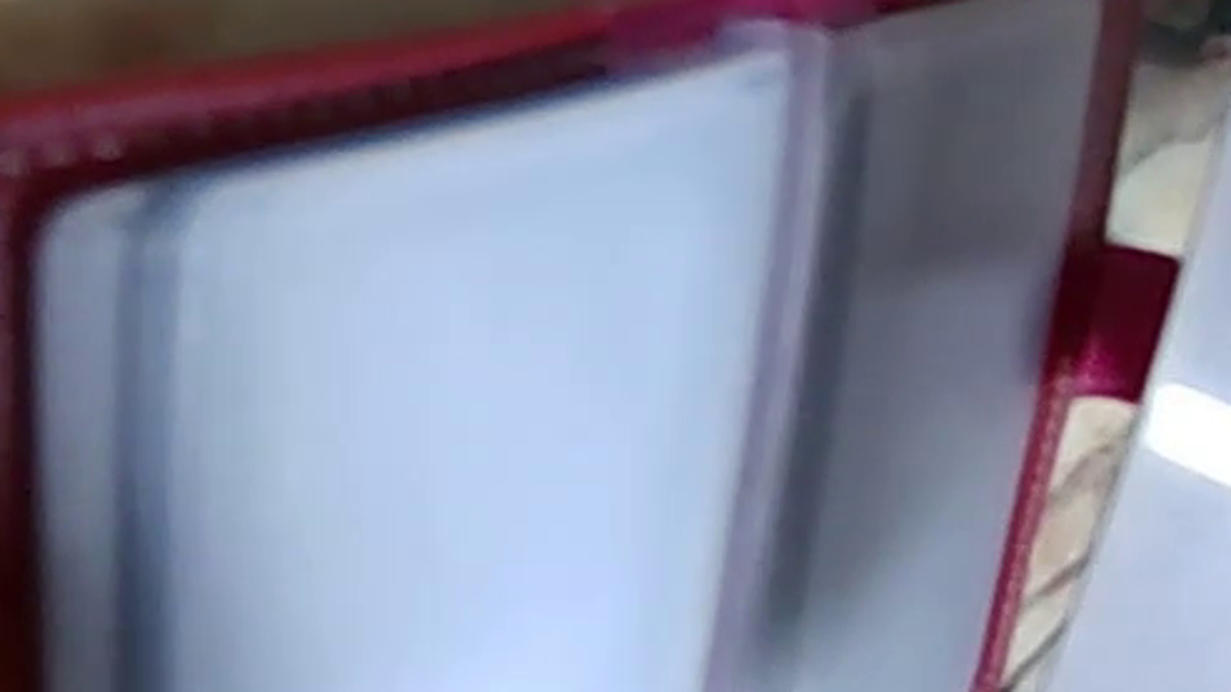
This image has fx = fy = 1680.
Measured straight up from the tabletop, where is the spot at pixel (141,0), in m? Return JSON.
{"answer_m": 0.000}

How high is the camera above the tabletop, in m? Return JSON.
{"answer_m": 0.075}

